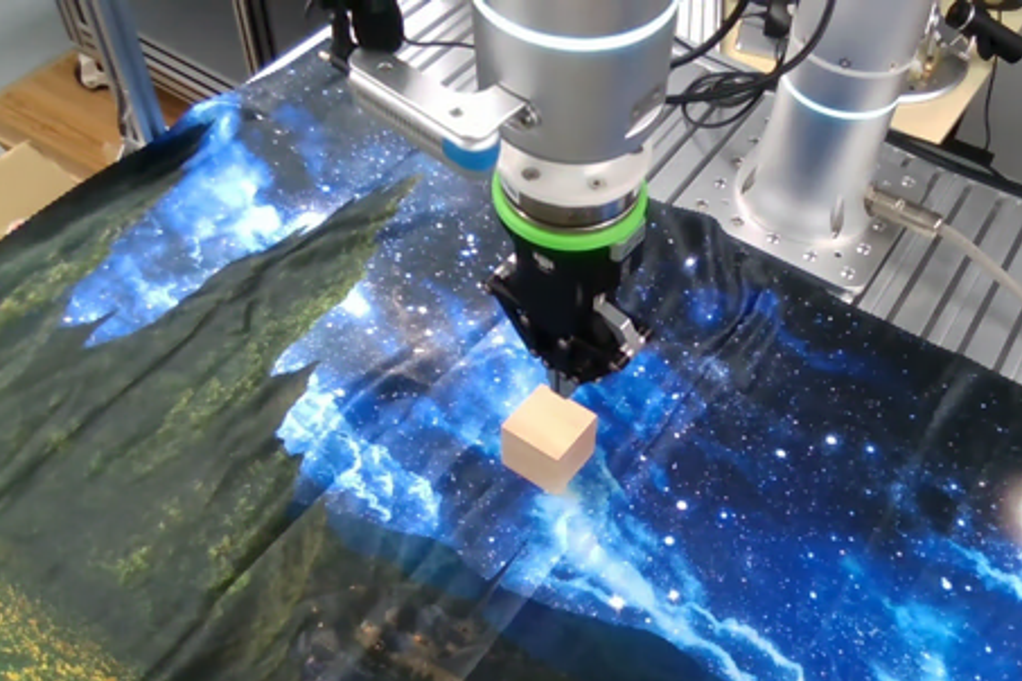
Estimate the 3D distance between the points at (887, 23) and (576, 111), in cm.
55.3
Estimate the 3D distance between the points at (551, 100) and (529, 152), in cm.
3.8
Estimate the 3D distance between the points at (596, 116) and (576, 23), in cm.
5.3
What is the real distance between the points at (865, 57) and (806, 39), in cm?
6.2
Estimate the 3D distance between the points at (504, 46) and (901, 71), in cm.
62.0
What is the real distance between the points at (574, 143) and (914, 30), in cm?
57.5
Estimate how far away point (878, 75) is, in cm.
98.1
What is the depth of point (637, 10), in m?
0.453
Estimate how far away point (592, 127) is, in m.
0.499
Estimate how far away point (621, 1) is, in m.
0.446
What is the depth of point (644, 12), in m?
0.457
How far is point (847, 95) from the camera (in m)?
0.998
